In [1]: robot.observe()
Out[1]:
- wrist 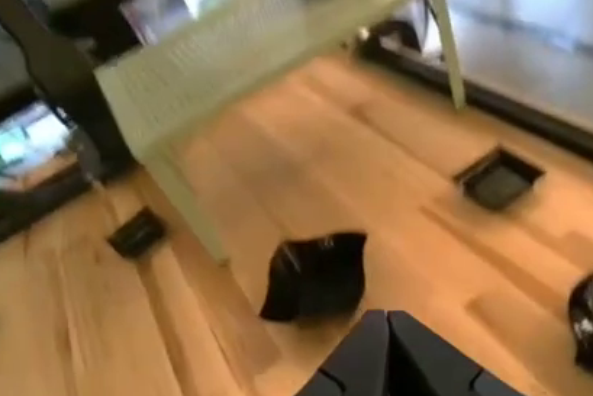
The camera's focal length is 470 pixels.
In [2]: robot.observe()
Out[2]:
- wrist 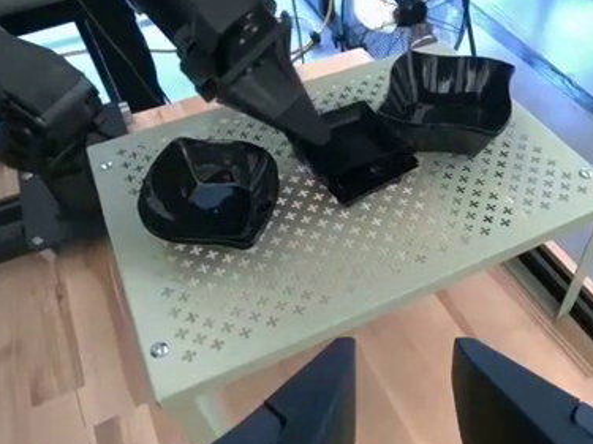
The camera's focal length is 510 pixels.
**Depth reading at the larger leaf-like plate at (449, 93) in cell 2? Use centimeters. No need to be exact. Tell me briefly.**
The larger leaf-like plate at (449, 93) in cell 2 lies at roughly 38 centimeters from the camera.

